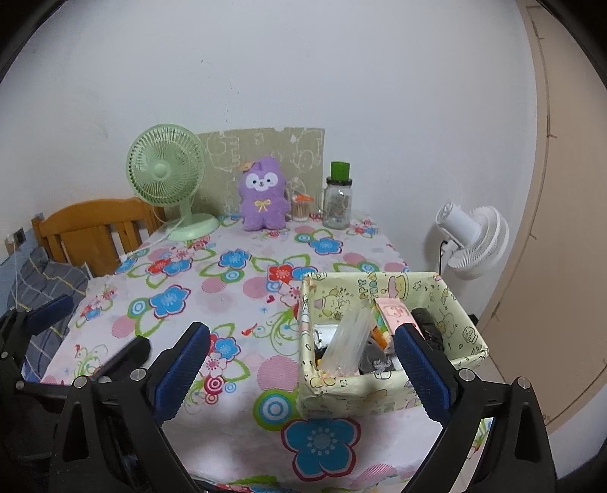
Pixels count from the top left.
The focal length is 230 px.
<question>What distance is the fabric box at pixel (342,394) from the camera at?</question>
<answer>165 millimeters</answer>
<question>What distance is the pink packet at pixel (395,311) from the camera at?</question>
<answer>277 millimeters</answer>
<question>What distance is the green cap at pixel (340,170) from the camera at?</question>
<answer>584 millimeters</answer>
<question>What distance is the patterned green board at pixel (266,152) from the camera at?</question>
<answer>670 millimeters</answer>
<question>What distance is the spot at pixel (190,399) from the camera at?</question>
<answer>229 millimeters</answer>
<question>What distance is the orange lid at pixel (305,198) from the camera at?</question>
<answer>646 millimeters</answer>
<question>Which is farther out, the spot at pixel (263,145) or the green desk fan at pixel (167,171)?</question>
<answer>the spot at pixel (263,145)</answer>
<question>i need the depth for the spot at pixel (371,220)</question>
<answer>730 millimeters</answer>
